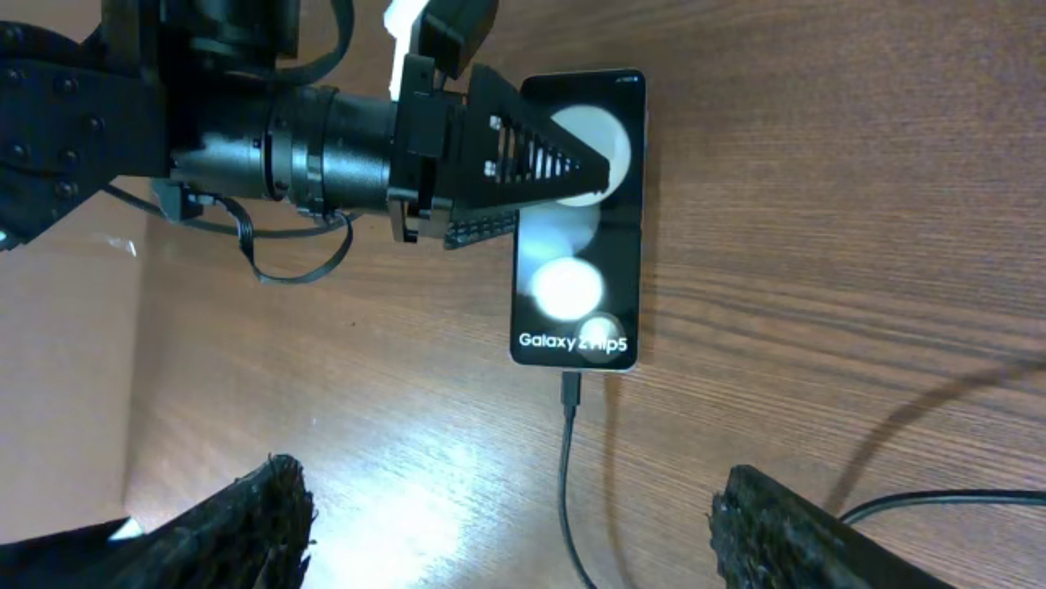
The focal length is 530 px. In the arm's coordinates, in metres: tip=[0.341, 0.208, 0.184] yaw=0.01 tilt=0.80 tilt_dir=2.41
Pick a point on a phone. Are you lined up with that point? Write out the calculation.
Phone: pixel (579, 234)
Where the gripper would land if lowered straight down: (769, 393)
Error right in the image ≈ -0.095 m
Error up in the image ≈ 0.084 m
Image right, in the arm's axes = (cos(yaw), sin(yaw)) = (cos(0.01), sin(0.01)) = (1.000, 0.010)
Image up, in the arm's axes = (-sin(yaw), cos(yaw)) = (-0.010, 1.000)
Move = error right · image right + error up · image up = -0.095 · (1.000, 0.010) + 0.084 · (-0.010, 1.000) = (-0.096, 0.083) m
New position = tip + move = (0.341, 0.208) + (-0.096, 0.083) = (0.245, 0.291) m
Length of the move = √((-0.096)² + 0.083²) = 0.127 m
Lined up (within 0.02 m)? 0.127 ≥ 0.02, so no
